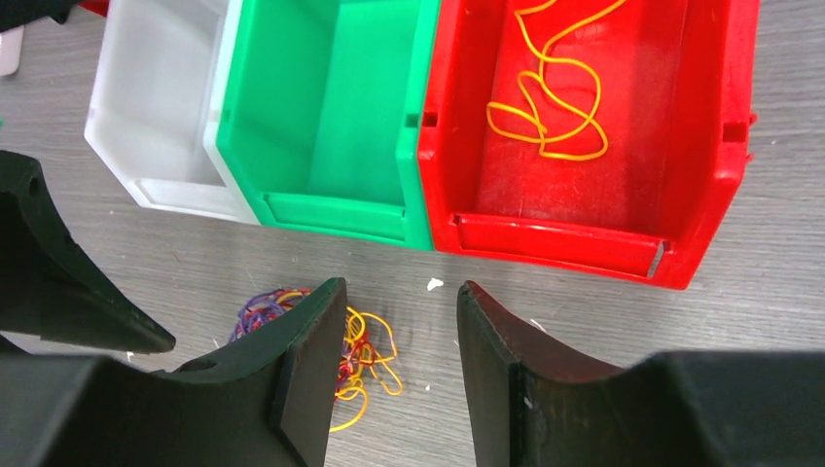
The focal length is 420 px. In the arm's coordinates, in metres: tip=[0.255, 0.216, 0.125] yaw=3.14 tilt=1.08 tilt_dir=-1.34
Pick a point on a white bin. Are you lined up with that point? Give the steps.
White bin: at (164, 33)
Going straight down, the gripper lands at: (475, 295)
Gap right in the picture ≈ -0.216 m
Gap up in the picture ≈ 0.195 m
Picture right, in the arm's axes = (cos(yaw), sin(yaw)) = (cos(3.14), sin(3.14)) = (-1.000, 0.002)
Picture up, in the arm's axes = (-sin(yaw), cos(yaw)) = (-0.002, -1.000)
Move = gap right * picture right + gap up * picture up = -0.216 * (-1.000, 0.002) + 0.195 * (-0.002, -1.000) = (0.216, -0.195) m
Target = tip + move = (0.255, 0.216) + (0.216, -0.195) = (0.471, 0.021) m
Distance to move = sqrt(0.216^2 + (-0.195)^2) = 0.291 m
Lined up (within 0.02 m)? 0.291 >= 0.02, so no
